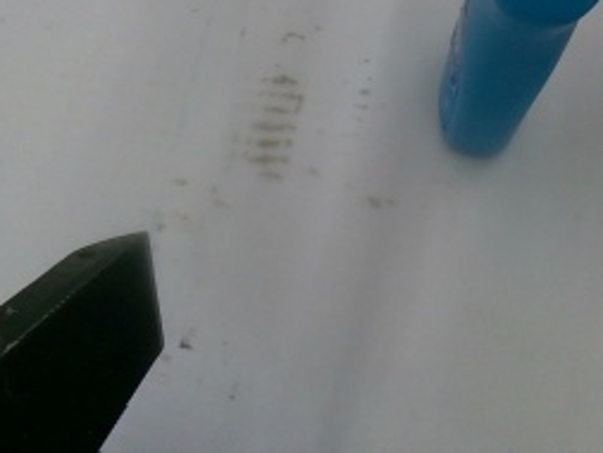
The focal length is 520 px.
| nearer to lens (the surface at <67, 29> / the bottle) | The bottle |
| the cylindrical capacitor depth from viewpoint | Not visible |
